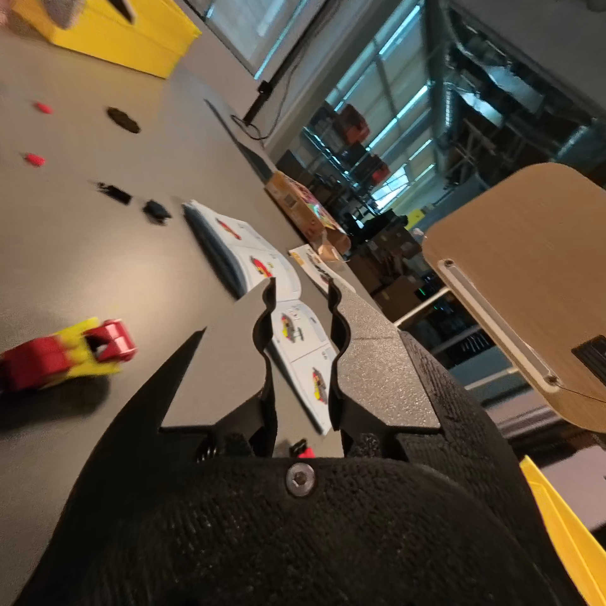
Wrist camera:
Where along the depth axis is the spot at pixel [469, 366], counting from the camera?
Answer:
4135 millimetres from the camera.
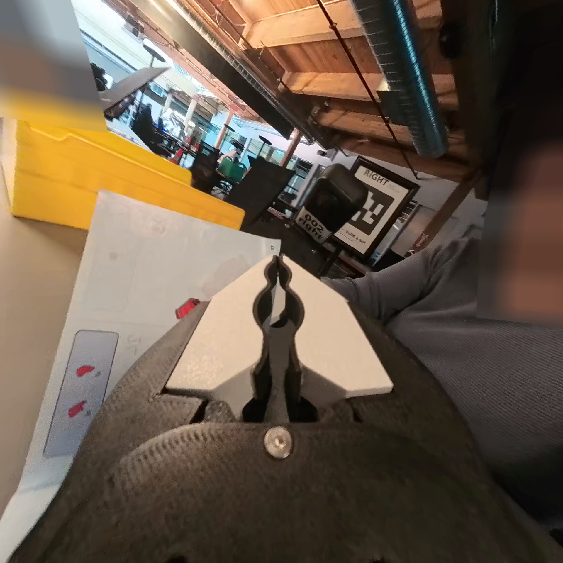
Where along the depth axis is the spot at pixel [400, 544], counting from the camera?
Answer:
38 millimetres from the camera.
